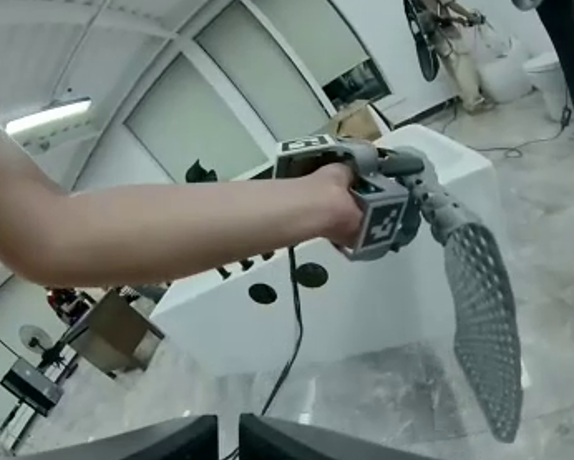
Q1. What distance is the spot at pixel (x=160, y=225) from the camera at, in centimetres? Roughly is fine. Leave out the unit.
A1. 16

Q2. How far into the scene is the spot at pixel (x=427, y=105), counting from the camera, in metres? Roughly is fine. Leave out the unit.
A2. 3.18

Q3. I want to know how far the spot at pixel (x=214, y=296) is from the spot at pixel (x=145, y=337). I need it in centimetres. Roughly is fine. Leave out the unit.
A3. 167

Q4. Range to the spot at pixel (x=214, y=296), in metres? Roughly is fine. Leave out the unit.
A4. 0.93

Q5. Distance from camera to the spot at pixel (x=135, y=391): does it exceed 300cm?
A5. no

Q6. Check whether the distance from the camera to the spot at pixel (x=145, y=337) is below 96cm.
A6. no

